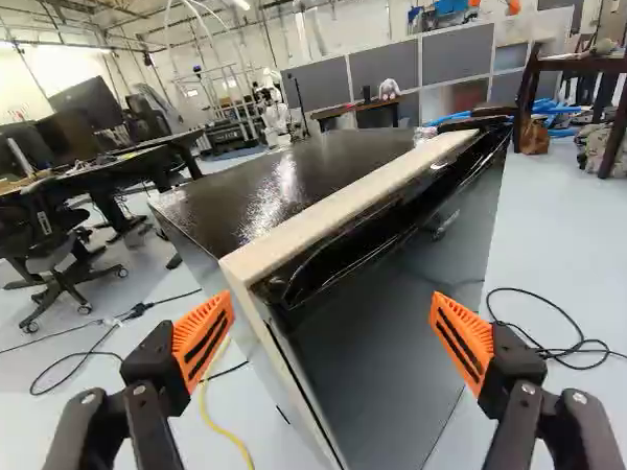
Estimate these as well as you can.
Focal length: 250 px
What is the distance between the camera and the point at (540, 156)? 7.3 feet
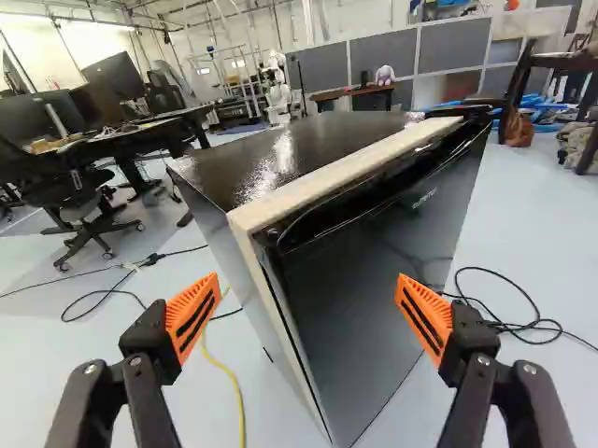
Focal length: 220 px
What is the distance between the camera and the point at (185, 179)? 1.1 feet
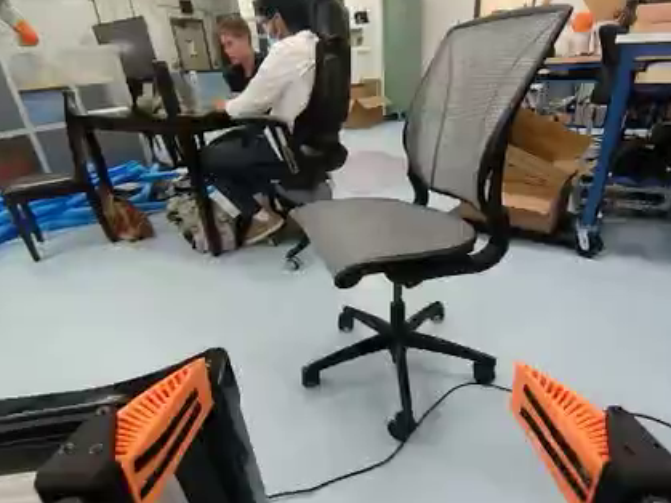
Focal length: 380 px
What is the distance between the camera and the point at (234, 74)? 8.5 feet
